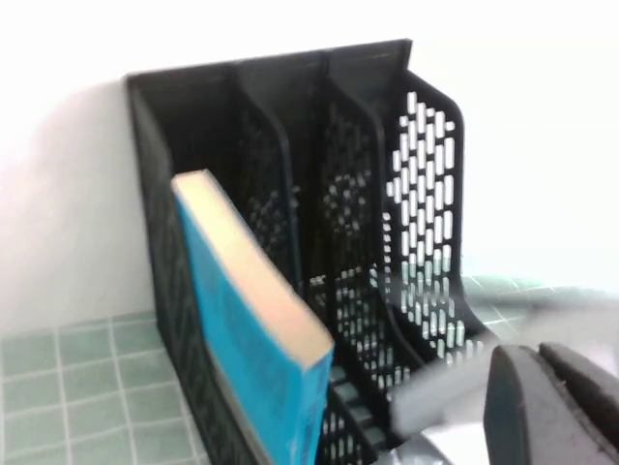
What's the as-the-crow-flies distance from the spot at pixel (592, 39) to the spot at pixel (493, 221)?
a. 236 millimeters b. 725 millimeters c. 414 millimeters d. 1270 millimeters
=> a
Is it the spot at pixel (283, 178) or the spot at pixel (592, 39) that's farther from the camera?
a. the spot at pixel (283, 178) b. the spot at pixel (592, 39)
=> b
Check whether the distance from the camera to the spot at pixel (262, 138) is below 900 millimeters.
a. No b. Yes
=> b
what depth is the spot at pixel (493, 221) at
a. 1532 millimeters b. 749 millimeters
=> b
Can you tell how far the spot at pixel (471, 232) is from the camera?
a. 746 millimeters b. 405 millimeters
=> a
